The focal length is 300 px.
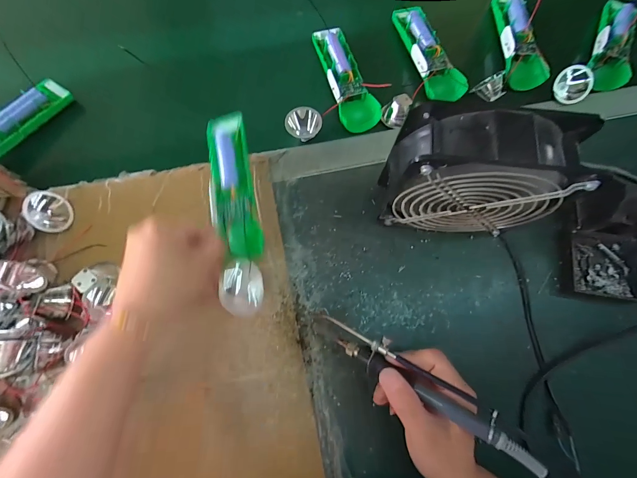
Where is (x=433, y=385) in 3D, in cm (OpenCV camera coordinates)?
(9.3, 11.8, 24.3)

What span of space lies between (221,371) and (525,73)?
490mm

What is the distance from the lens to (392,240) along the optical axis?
1.133 feet

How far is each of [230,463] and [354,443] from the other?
117 mm

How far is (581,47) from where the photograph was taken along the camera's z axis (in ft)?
1.32

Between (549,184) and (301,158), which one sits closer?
(549,184)

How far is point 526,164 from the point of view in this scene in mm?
206

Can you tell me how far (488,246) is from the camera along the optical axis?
34.1cm

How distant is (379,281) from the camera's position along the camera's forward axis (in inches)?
13.26

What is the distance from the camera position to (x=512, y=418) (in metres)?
0.30

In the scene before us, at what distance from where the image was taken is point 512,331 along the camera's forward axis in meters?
0.32

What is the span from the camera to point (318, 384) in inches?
12.09

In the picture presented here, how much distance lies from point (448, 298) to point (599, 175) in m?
0.17

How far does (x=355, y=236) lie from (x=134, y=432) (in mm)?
282

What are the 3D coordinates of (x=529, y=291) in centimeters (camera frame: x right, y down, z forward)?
(22.7, 5.6, 32.5)

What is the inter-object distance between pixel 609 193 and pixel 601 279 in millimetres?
90

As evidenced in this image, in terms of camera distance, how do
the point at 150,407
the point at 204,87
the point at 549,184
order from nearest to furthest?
the point at 549,184 < the point at 150,407 < the point at 204,87

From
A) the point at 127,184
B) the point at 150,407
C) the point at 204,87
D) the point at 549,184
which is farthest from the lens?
the point at 204,87

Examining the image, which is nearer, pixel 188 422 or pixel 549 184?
pixel 549 184

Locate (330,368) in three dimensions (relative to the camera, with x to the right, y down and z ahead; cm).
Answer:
(1.2, 13.4, 31.4)

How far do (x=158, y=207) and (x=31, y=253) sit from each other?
13.8 centimetres

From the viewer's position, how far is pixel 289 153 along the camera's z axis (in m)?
0.36

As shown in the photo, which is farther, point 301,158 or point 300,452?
point 301,158
